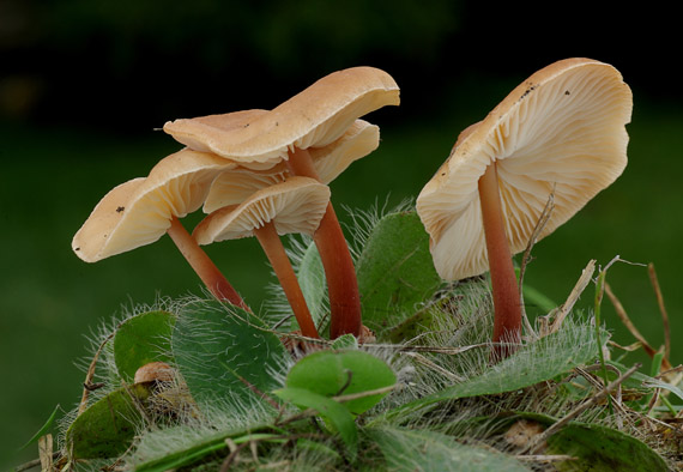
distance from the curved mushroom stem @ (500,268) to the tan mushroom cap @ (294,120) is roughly 44 mm
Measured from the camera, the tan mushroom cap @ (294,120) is 187 mm away.
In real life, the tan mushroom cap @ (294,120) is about 34 mm long.
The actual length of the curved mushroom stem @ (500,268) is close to 31 mm.
